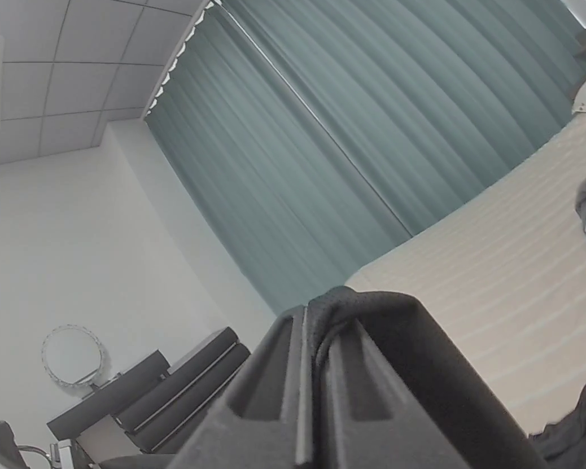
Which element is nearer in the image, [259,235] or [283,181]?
[283,181]

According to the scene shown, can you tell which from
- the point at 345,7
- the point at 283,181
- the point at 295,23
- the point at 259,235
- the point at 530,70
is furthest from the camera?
the point at 259,235

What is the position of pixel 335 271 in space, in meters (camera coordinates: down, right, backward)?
(0.308, 0.348, -2.449)

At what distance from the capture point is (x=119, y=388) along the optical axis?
1.893 metres

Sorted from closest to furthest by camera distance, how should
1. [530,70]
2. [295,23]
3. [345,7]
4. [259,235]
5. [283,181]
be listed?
[530,70], [345,7], [295,23], [283,181], [259,235]

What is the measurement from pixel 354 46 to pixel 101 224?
9.177 feet

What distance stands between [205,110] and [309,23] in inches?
50.53

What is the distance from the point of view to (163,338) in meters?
2.611

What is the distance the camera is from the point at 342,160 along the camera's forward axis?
2022 mm

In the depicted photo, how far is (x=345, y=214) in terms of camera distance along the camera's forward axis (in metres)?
2.187

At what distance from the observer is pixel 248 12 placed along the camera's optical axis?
1.887m

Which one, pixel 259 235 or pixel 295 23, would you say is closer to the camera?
pixel 295 23

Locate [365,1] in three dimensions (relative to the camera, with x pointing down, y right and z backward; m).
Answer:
(-1.474, 0.473, -1.461)

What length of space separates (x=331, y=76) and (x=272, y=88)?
50.1cm

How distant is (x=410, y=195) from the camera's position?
188.2 cm

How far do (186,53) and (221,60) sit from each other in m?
0.498

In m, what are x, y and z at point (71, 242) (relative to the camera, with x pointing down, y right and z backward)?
(0.184, -2.050, -2.406)

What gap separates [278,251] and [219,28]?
206.3 cm

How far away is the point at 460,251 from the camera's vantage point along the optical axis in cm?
103.5

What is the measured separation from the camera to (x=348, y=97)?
180.7 cm

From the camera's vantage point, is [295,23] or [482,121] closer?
[482,121]

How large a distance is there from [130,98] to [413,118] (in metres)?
2.744

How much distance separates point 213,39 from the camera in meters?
2.156
